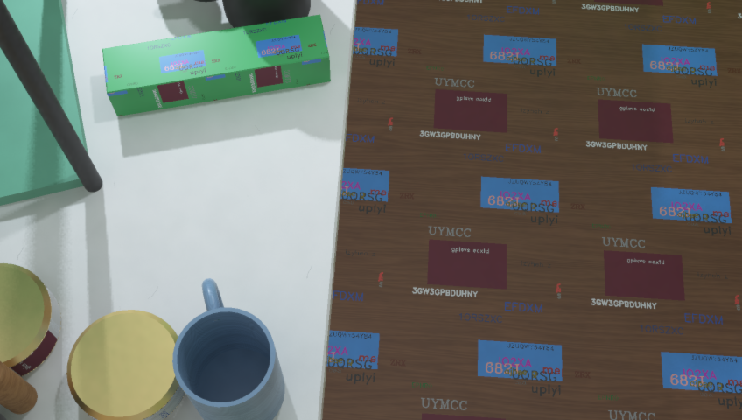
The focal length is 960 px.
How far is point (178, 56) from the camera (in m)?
0.80
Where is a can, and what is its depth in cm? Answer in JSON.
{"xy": [125, 367], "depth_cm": 69.7}
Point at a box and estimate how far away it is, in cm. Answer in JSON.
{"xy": [216, 65], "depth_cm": 79.7}
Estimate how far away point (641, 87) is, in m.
1.73
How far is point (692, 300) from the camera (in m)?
1.56
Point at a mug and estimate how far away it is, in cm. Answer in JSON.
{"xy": [228, 363], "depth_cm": 73.1}
